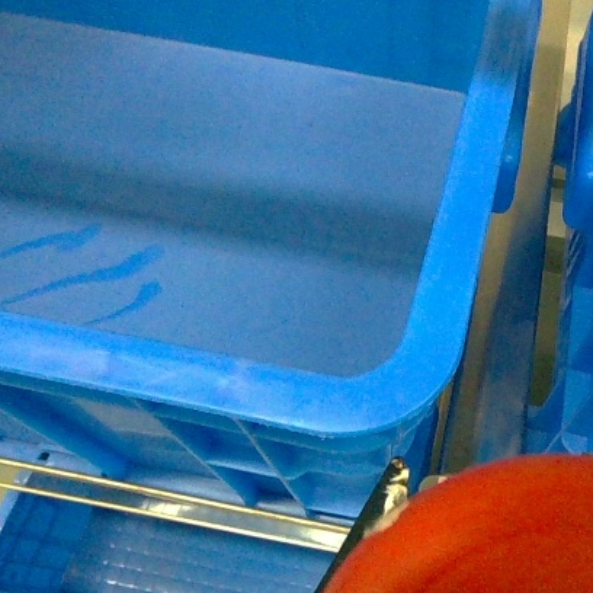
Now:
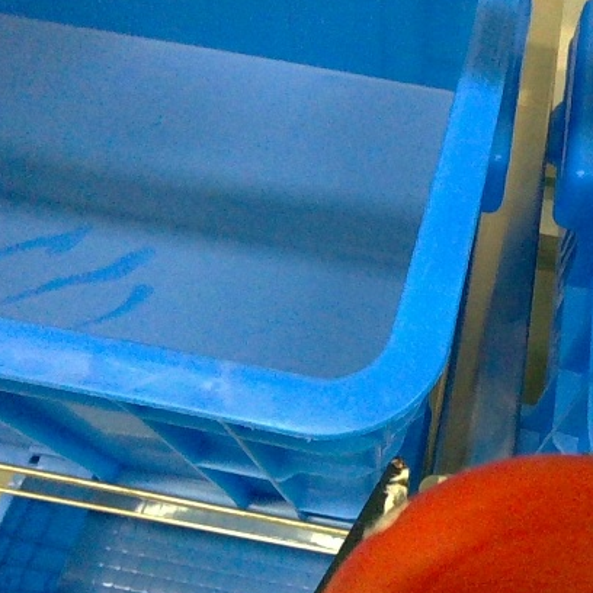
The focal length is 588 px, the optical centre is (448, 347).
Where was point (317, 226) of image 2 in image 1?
[325, 225]
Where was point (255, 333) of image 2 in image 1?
[262, 332]
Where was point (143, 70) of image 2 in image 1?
[151, 69]
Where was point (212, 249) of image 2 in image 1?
[220, 248]
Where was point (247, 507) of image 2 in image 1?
[255, 506]
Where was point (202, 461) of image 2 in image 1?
[212, 459]
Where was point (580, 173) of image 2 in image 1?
[591, 175]
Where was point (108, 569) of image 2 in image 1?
[112, 566]
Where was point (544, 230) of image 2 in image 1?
[551, 231]
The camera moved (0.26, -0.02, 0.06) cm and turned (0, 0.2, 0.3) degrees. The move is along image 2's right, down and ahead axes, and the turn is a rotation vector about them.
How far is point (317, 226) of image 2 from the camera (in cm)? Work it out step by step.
In image 1: (325, 225)
Lens distortion: small
Without the rotation = (325, 225) rotated by (0, -0.2, -0.3) degrees = (322, 226)
Shift in x = 322 - 317 = 5 px, too small to triangulate
Depth ≈ 35.5 cm
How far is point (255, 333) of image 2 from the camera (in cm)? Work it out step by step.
In image 1: (262, 332)
Lens distortion: small
Without the rotation = (262, 332) rotated by (0, -0.2, -0.3) degrees = (260, 333)
Shift in x = 260 - 255 = 5 px, too small to triangulate
Depth ≈ 31.9 cm
